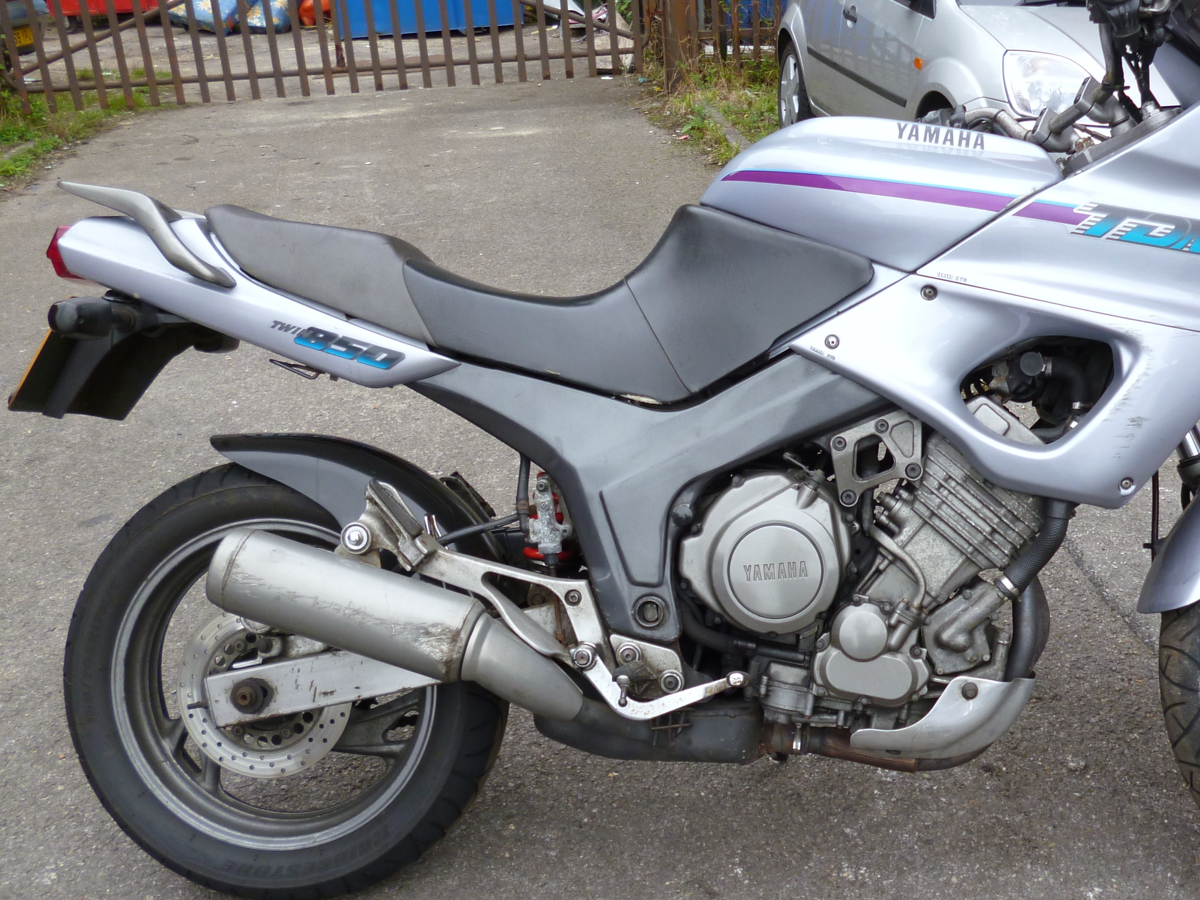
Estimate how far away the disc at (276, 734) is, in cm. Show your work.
Endpoints: (191, 639), (315, 763)
True size ≈ 23.9 cm
Size in pixels = √((315 - 191)² + (763 - 639)²) = 175 px
Focal length ≈ 1350 px
Distance = focal length · true size / size in pixels = 1350 · 23.9 / 175 = 184.4 cm
